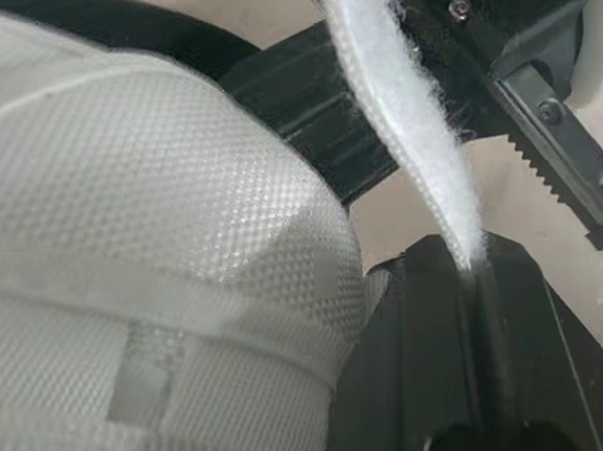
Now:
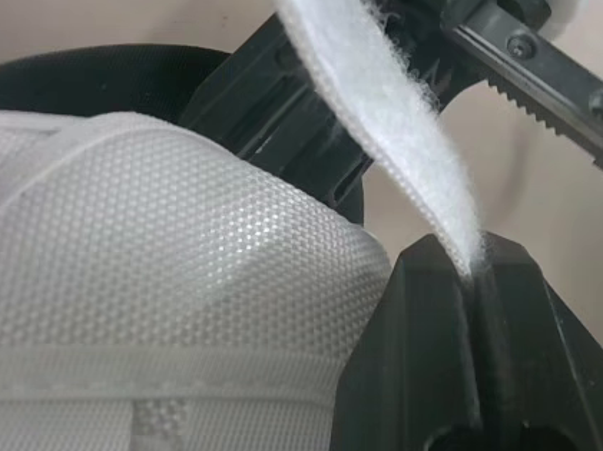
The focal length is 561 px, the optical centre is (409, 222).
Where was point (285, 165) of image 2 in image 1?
[311, 150]
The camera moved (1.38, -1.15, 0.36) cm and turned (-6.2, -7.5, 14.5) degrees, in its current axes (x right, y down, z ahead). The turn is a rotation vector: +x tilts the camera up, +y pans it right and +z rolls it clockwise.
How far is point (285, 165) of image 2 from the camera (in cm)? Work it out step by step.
Same point in image 1: (311, 150)
Lens distortion: small
Corrected for the turn = (311, 150) rotated by (6.2, 7.5, -14.5) degrees = (361, 107)
Shift in x = 361 - 285 = 76 px
Pixels from centre = 361 - 409 = -48 px
Depth = (focal length * move right - pixels from centre * move ahead) / shift = (561 * 1.38 - (-48) * 0.36) / 76 = (774.18 - (-17.28)) / 76 = 791.46 / 76 = 10.4 cm
